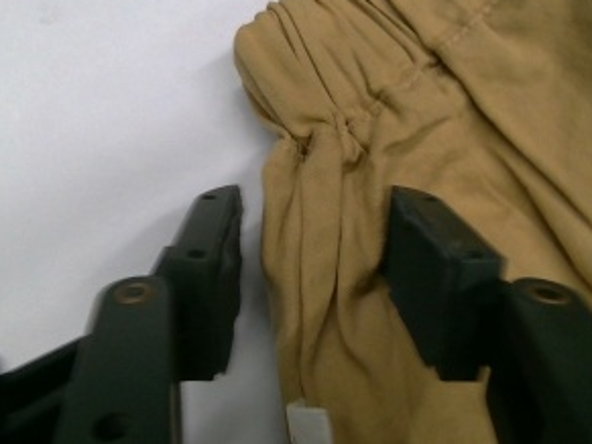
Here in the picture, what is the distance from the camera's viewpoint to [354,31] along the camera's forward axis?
0.426 ft

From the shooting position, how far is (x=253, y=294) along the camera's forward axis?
0.330ft

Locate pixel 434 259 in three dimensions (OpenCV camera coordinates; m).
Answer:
(0.025, 0.007, 0.080)

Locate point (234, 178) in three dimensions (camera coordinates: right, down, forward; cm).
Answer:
(-1.7, -1.2, 11.9)

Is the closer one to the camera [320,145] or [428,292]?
[428,292]

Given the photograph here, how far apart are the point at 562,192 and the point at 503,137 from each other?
0.068 ft

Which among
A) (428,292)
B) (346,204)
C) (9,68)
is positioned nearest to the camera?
(428,292)

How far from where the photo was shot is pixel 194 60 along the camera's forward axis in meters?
0.133

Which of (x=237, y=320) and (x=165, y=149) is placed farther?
(x=165, y=149)

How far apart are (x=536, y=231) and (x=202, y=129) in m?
0.094

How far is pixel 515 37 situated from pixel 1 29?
15.8 cm

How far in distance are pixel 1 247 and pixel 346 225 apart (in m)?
0.091

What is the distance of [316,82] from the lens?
12.0 centimetres

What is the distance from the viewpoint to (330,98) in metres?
0.119

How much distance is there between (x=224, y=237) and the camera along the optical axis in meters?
0.085

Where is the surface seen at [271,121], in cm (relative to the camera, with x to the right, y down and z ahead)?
(-0.6, -2.6, 11.4)

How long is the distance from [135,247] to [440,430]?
0.085 metres

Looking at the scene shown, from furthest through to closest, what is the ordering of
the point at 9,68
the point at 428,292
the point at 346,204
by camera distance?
1. the point at 9,68
2. the point at 346,204
3. the point at 428,292

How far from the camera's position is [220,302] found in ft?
0.259

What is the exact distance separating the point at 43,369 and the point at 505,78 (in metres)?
0.132

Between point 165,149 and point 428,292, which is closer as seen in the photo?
point 428,292

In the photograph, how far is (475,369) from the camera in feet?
0.250

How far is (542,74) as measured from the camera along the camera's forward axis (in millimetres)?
131
